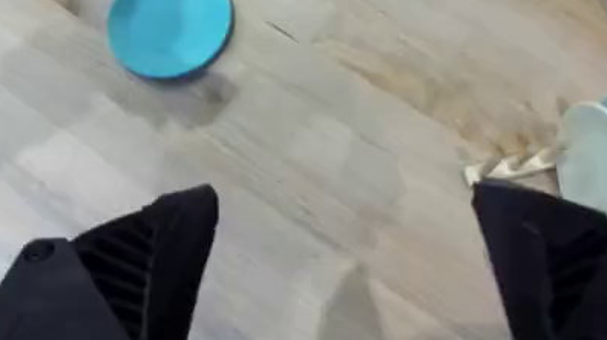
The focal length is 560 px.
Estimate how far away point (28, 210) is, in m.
0.481
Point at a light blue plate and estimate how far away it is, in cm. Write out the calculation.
Pixel: (170, 17)
Opposite edges: (109, 20), (232, 20)
Apparent size = 232 - 109 = 123 px
Real size ≈ 11.5 cm
Depth = focal length * real size / apparent size = 560 * 11.5 / 123 = 52.4 cm
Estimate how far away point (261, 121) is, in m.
0.483
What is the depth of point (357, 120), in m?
0.477
